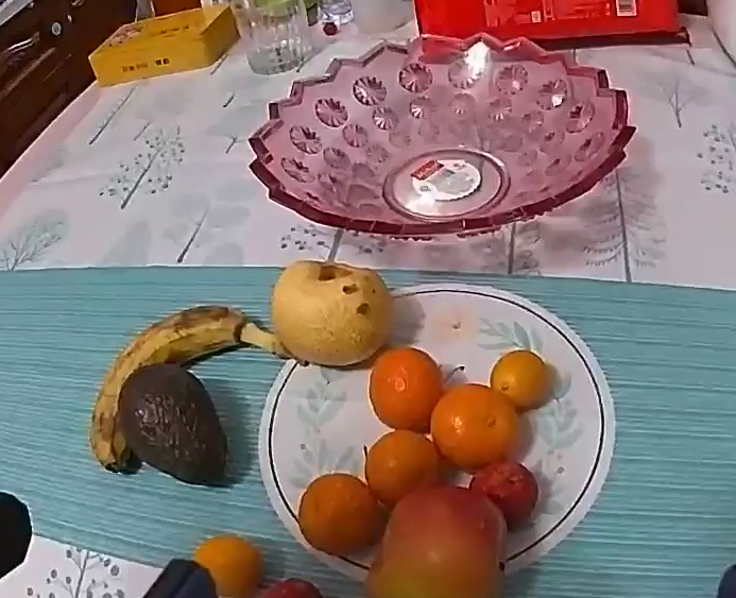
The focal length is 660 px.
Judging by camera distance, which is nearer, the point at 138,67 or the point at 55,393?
the point at 55,393

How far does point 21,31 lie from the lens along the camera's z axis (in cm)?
145.6

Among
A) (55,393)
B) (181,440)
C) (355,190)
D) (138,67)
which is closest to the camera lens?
(181,440)

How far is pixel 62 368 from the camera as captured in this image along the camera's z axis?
45.0 centimetres

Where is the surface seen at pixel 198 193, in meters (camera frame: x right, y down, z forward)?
(-0.153, -0.095, 0.563)

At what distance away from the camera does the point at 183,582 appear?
0.10 m

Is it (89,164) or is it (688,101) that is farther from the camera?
(89,164)

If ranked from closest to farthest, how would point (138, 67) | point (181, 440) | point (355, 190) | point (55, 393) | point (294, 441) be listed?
point (181, 440)
point (294, 441)
point (55, 393)
point (355, 190)
point (138, 67)

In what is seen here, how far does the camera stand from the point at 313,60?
716 mm

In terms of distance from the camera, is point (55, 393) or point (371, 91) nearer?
point (55, 393)

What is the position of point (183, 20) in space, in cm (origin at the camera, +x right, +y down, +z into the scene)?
(-25.1, -36.8, 77.9)

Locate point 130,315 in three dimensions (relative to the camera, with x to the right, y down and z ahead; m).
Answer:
(-0.182, 0.009, 0.472)

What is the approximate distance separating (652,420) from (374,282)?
0.18 metres

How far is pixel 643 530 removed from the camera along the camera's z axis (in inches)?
11.49

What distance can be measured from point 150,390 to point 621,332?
0.932 ft

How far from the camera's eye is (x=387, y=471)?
12.21 inches

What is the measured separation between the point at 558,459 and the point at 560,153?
0.25m

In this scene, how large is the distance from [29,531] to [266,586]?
19.4 centimetres

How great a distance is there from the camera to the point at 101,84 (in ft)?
2.63

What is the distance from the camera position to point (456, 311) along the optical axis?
41.5cm

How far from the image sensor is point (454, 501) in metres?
0.26

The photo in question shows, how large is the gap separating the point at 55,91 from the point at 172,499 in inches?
65.00

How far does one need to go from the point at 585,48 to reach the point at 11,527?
0.69 m
